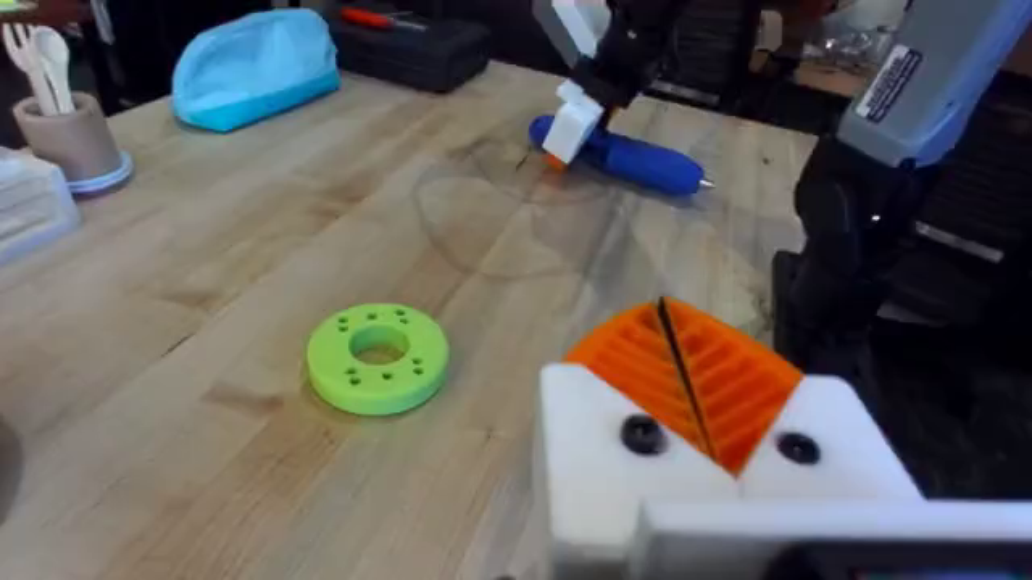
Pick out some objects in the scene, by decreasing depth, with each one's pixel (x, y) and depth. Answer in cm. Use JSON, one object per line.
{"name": "black case", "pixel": [442, 57], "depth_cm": 76.6}
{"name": "light blue pouch", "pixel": [255, 66], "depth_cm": 64.9}
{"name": "white spoon", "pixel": [52, 49], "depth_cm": 48.7}
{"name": "brown cup", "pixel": [81, 142], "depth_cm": 48.3}
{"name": "white fork", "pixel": [23, 60], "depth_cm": 47.7}
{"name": "white plastic container", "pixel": [37, 207], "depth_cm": 44.0}
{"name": "green plastic ring", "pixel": [336, 372], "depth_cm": 35.3}

